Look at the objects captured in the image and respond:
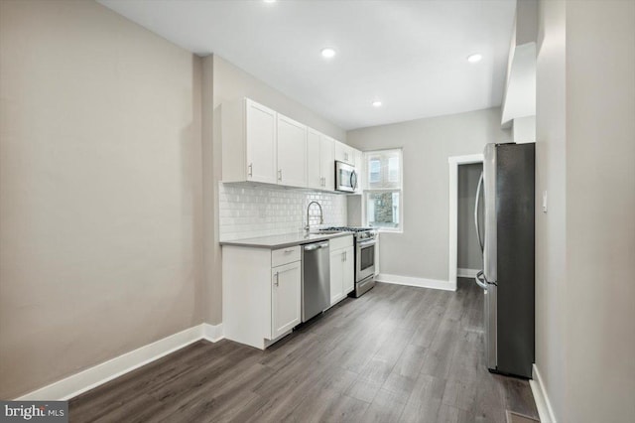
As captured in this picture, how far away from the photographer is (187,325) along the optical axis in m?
2.78

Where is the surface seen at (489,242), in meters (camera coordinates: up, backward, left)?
(-0.25, -2.34, -1.40)

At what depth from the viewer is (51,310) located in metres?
1.92

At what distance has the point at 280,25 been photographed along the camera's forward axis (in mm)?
2453

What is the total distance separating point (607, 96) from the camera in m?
1.30

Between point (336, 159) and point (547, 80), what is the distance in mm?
2932

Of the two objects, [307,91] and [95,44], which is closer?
[95,44]

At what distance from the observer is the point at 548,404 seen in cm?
171

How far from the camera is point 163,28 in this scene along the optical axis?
2484 mm

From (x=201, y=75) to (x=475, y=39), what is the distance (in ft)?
8.76

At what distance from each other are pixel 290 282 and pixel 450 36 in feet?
9.00

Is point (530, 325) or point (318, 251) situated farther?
point (318, 251)

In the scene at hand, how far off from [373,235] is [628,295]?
3600mm

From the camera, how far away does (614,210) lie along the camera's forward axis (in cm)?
128

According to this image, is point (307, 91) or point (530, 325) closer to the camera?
point (530, 325)

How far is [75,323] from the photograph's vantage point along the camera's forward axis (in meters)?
2.03

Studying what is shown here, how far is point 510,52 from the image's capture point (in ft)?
8.75

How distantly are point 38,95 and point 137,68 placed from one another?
0.77 metres

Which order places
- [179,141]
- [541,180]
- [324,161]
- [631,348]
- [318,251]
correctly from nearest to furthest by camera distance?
1. [631,348]
2. [541,180]
3. [179,141]
4. [318,251]
5. [324,161]

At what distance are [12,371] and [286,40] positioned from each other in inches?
123

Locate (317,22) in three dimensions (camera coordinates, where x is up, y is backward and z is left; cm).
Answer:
(158, -241, 0)

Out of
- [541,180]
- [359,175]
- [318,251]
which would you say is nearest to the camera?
[541,180]

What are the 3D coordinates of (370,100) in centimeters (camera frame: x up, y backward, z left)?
(160, -415, -77)
